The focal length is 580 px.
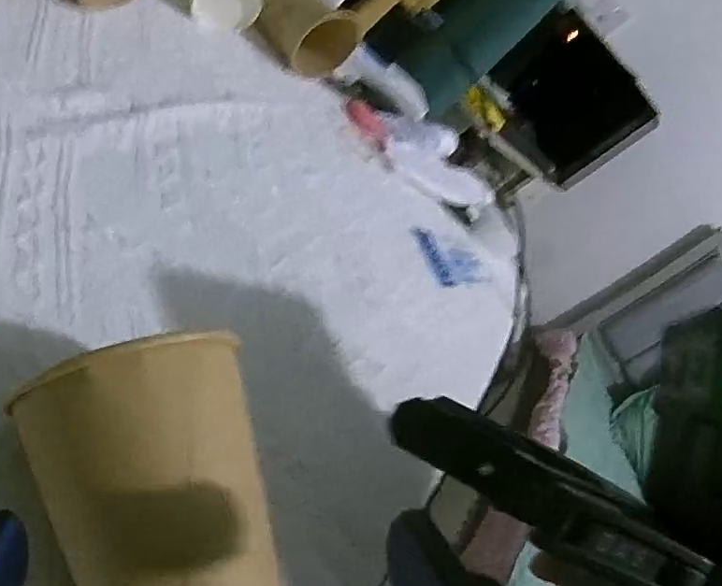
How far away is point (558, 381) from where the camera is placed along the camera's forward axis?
5.412 feet

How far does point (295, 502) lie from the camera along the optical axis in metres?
0.23

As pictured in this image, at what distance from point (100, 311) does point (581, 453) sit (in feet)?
5.25

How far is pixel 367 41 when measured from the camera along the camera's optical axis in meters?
0.61

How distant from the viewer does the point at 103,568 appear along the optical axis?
0.12m

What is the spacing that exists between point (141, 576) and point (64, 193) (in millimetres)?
170

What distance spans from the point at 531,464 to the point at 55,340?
167 millimetres

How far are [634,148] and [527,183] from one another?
585mm

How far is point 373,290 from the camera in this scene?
0.37 m

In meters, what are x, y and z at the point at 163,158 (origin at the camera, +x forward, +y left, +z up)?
(0.284, 0.100, 0.073)

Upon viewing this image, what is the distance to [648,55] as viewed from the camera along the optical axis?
1.78 meters

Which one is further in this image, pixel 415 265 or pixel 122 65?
pixel 415 265

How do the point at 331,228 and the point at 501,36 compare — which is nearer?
the point at 331,228

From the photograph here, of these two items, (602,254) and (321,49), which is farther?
(602,254)

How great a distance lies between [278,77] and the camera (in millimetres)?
460

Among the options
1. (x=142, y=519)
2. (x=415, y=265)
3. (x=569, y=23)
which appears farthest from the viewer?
(x=569, y=23)

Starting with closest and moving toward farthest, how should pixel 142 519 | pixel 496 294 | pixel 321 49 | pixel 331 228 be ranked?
pixel 142 519, pixel 331 228, pixel 321 49, pixel 496 294

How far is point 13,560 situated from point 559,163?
75.72 inches

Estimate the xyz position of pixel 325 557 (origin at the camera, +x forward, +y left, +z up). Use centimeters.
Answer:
(22.4, 1.1, -11.0)

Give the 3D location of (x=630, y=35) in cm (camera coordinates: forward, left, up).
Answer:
(178.6, -103.8, 93.4)

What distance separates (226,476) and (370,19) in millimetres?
1015

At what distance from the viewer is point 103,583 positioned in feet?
0.38

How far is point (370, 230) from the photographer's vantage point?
1.369 feet
